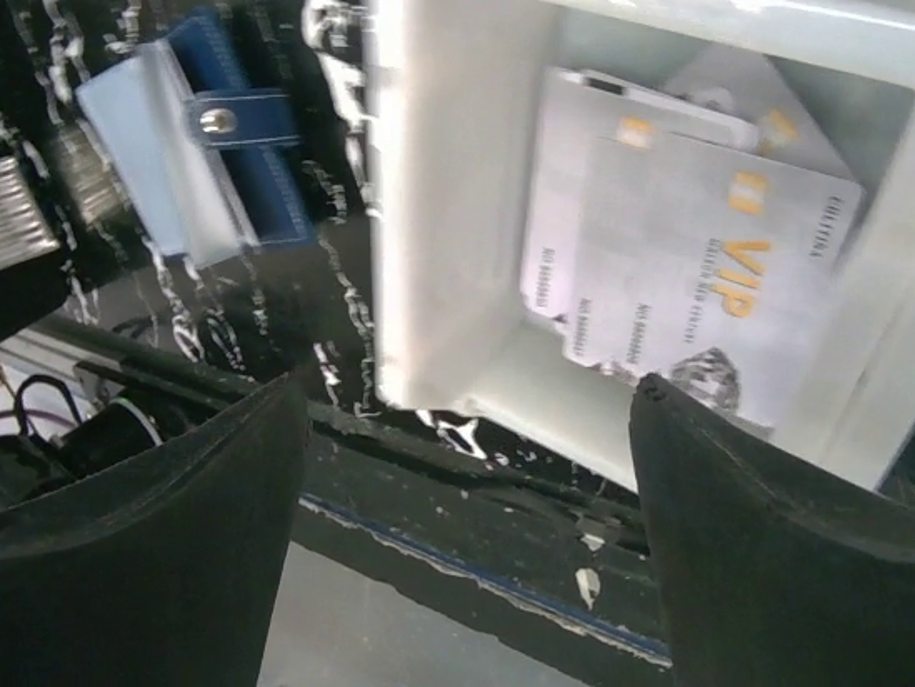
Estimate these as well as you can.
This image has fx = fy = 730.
[request] The silvery credit card at 595,107 would vanish from the frame earliest under a pan in which direction, right or left?
A: right
B: left
[reply] B
[request] After a horizontal flip (left swapped with right), which half of the image would the card holder at 197,132 be in, left or right?
A: right
B: left
[reply] A
